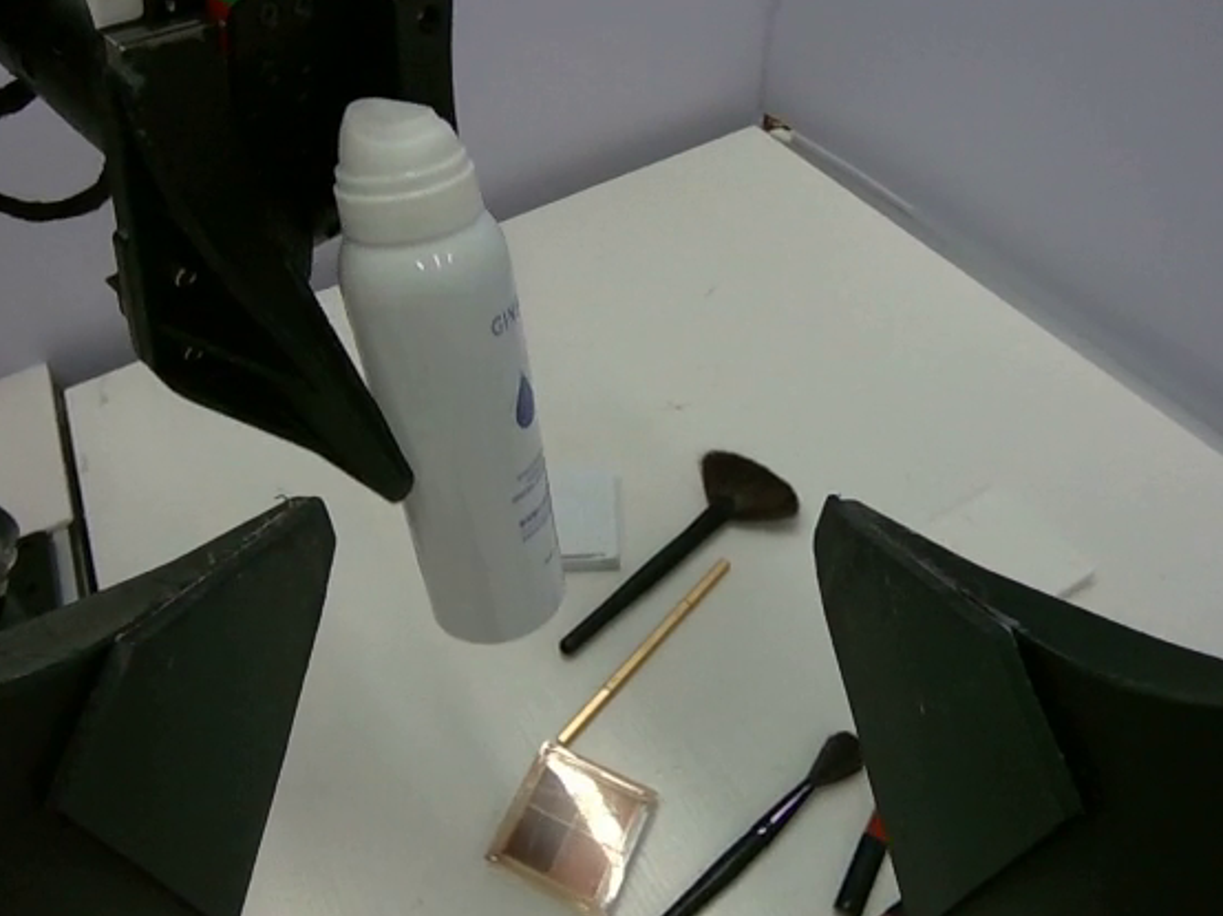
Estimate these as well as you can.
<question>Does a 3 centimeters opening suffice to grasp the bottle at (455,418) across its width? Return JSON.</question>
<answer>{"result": false}</answer>
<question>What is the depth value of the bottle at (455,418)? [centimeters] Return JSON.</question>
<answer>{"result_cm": 22.0}</answer>
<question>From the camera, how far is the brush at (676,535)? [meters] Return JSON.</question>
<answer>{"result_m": 0.567}</answer>
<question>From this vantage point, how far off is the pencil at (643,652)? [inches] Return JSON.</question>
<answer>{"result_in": 20.0}</answer>
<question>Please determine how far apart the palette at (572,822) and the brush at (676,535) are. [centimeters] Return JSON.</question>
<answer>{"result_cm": 18.8}</answer>
